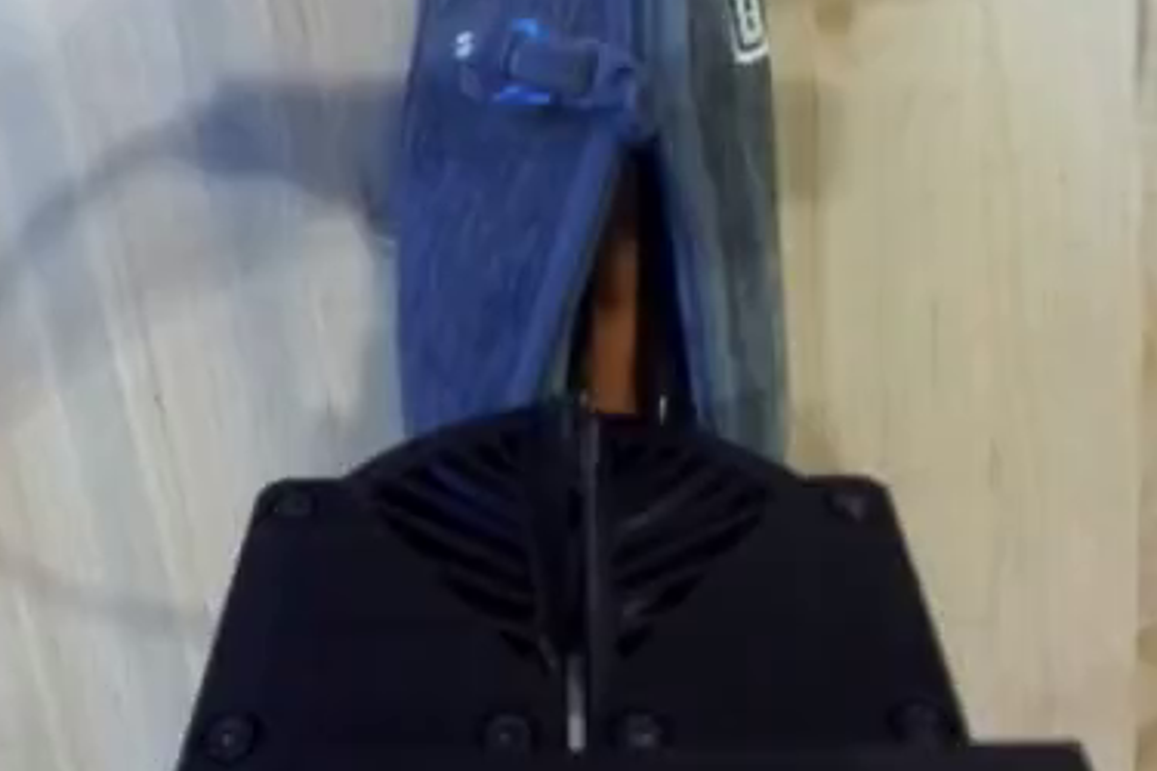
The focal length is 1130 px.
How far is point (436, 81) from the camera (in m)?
0.24
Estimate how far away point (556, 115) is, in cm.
21.0
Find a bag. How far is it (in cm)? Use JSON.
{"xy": [587, 78], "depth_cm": 20.4}
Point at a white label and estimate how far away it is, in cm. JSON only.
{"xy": [745, 41], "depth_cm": 23.5}
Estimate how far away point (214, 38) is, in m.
0.28
